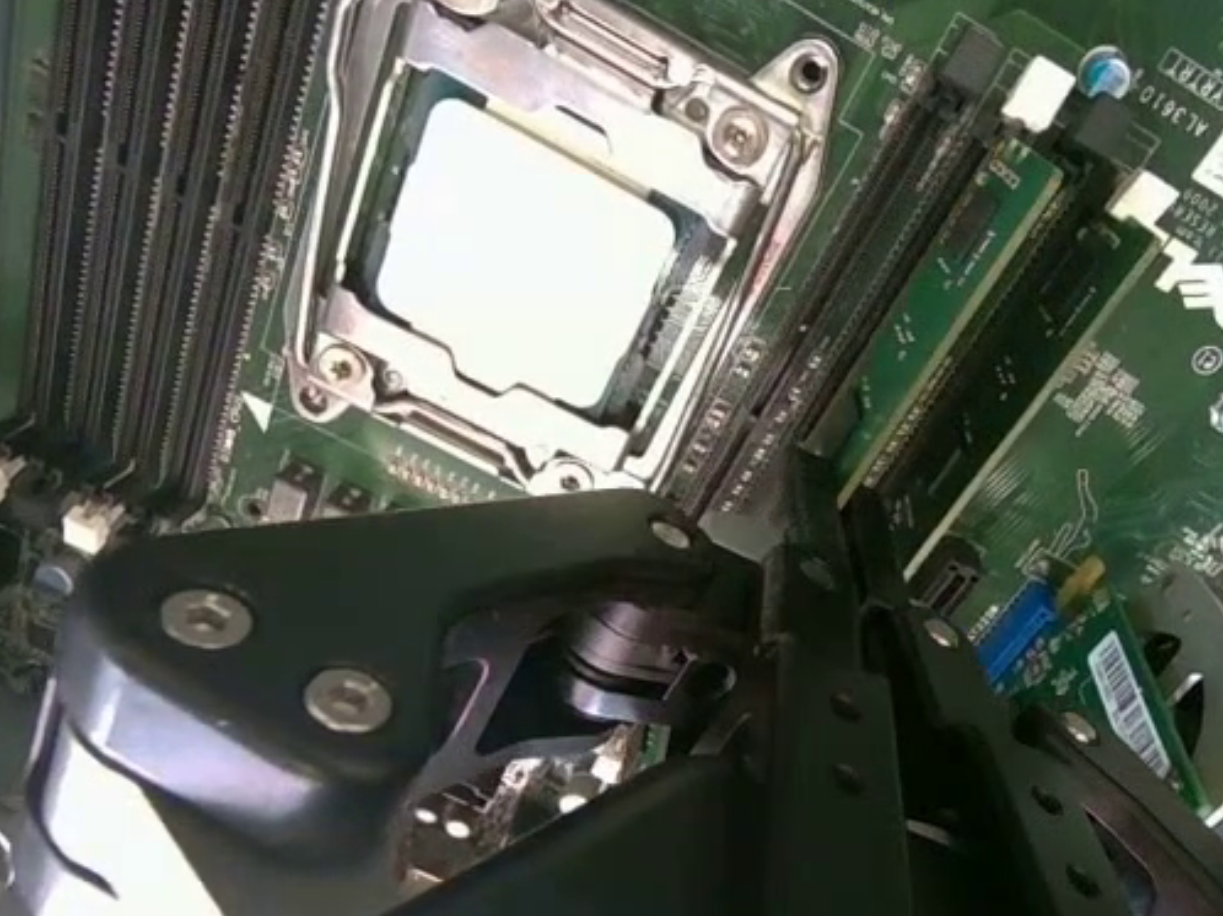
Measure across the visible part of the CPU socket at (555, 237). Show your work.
Physical span ≈ 7.8 cm
Endpoints: (318, 182), (770, 287)
Span in pixels = √((770 - 318)² + (287 - 182)²) = 464 px
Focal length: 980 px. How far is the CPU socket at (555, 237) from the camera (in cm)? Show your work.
Depth = focal length · physical span / span in pixels = 980 · 7.8 / 464 = 16.5 cm
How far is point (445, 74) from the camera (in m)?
0.149
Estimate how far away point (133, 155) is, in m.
0.164
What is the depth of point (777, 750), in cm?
8.6
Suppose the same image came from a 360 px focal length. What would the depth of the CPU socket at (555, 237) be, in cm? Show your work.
Depth = focal length · physical span / span in pixels = 360 · 7.8 / 464 = 6.1 cm
